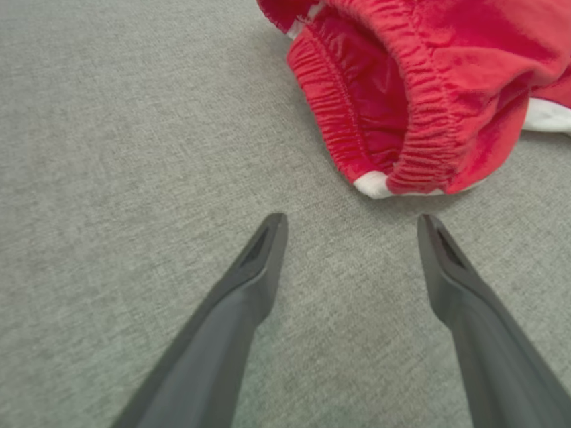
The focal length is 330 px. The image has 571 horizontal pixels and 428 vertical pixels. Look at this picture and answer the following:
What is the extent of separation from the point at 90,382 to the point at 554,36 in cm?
18.3

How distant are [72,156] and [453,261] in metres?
0.14

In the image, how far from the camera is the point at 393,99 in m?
0.12

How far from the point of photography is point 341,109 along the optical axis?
0.12 metres

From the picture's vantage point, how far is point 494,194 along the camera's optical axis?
0.444 ft

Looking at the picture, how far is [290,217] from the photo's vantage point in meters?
0.12

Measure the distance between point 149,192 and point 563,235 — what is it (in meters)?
0.17

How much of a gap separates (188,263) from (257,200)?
0.03 m

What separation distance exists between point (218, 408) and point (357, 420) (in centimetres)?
4.4

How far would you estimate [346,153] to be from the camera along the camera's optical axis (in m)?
0.13

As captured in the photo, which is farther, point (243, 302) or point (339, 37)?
point (339, 37)

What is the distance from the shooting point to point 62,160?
5.19 inches

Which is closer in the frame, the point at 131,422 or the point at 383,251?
the point at 131,422

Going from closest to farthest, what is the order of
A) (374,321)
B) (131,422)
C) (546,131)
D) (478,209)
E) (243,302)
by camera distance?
1. (131,422)
2. (243,302)
3. (374,321)
4. (478,209)
5. (546,131)

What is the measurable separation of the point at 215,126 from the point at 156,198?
42mm

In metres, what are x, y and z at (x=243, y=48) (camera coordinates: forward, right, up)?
(0.186, -0.023, 0.093)

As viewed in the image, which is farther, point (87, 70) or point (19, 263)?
point (87, 70)

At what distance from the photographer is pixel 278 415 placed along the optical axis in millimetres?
89

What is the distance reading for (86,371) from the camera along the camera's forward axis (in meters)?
0.09

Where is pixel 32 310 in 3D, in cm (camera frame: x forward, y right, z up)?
(10.1, -7.0, -2.7)

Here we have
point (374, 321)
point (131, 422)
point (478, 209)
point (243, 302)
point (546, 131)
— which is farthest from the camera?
point (546, 131)

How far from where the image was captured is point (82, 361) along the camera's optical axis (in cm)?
9.4

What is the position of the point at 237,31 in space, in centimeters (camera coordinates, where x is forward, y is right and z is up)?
(19.7, -2.8, 10.8)
